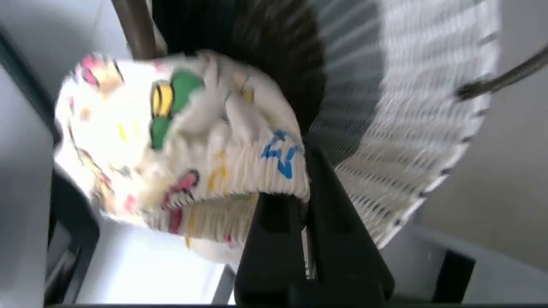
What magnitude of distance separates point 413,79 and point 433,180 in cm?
14.4

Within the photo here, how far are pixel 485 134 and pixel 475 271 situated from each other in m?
0.400

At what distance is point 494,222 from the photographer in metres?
0.692

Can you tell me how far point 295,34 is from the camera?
536 millimetres

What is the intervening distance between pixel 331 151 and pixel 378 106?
0.091 metres

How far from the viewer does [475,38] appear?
0.856 ft

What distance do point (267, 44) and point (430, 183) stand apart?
44.5 cm

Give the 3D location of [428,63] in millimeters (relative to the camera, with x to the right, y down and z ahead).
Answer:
(180, -105, 314)

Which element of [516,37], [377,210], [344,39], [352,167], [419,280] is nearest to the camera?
[377,210]

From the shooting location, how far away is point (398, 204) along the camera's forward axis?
261 mm

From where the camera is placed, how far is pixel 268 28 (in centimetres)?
56.5

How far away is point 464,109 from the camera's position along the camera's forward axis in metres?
0.268

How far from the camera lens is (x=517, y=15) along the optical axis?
2.527 feet

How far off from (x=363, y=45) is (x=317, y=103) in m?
0.135

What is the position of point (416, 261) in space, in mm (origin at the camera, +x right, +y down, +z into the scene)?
(471, 347, 893)

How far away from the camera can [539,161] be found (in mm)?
645

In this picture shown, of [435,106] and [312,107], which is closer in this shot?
[435,106]

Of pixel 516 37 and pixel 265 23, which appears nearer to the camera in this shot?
pixel 265 23

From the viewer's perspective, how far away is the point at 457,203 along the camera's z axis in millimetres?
771

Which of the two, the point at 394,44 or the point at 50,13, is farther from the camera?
the point at 50,13

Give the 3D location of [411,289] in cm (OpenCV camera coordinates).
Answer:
(45.8, 44.3, 89.9)

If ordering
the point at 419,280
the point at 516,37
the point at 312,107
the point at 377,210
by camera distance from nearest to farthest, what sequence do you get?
the point at 377,210
the point at 312,107
the point at 516,37
the point at 419,280

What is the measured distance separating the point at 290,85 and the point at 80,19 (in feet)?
1.344
